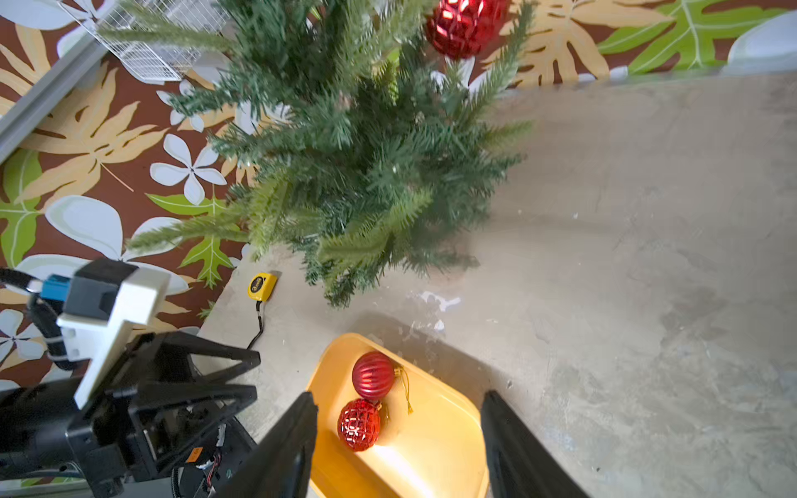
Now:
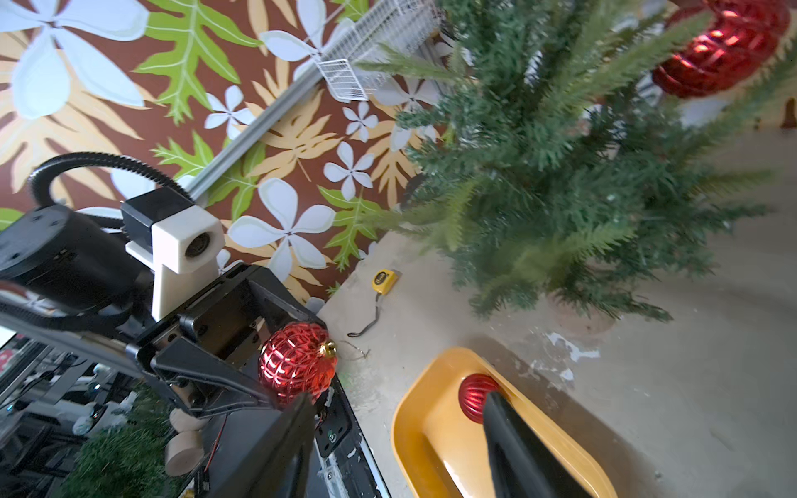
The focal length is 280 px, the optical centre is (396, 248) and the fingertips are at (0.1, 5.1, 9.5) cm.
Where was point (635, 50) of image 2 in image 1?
[394, 15]
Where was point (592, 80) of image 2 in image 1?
[370, 48]
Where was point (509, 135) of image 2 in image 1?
[311, 111]
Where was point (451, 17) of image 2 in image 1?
out of view
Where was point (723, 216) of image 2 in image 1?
[498, 168]
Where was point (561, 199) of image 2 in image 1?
[378, 173]
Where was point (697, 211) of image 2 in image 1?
[483, 166]
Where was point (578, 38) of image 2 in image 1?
[347, 2]
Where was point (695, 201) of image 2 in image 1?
[482, 156]
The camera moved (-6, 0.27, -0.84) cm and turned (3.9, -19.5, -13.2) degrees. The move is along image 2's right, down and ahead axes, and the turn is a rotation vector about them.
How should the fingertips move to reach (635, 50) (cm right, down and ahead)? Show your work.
Same point in image 1: (394, 15)
Lens distortion: small
Without the rotation = (394, 15) rotated by (-3.9, 19.5, 13.2) degrees = (544, 44)
Disparity in x = 544 - 635 = -91 px
Pixels from centre = 544 - 396 = 148 px
Depth = (focal length · move right - pixels from centre · move ahead) / disparity = (280 · (-6) - 148 · (-0.84)) / (-91) = (-1680 - (-124.32)) / (-91) = -1555.68 / (-91) = 17.1 cm
Right of the camera ≈ 14.7 cm
Down from the camera ≈ -11.3 cm
Offset = (right, down, depth) - fingertips = (14.7, -11.3, 17.1) - (0.1, 5.1, 9.5) = (14.6, -16.4, 7.6) cm
Between the fingers? no
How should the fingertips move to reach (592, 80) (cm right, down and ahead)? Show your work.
Same point in image 1: (370, 48)
Lens distortion: small
Without the rotation = (370, 48) rotated by (-3.9, 19.5, 13.2) degrees = (511, 76)
Disparity in x = 511 - 592 = -81 px
Pixels from centre = 511 - 396 = 115 px
Depth = (focal length · move right - pixels from centre · move ahead) / disparity = (280 · (-6) - 115 · (-0.84)) / (-81) = (-1680 - (-96.6)) / (-81) = -1583.4 / (-81) = 19.5 cm
Right of the camera ≈ 13.7 cm
Down from the camera ≈ -10.9 cm
Offset = (right, down, depth) - fingertips = (13.7, -10.9, 19.5) - (0.1, 5.1, 9.5) = (13.6, -16.0, 10.0) cm
Between the fingers? no
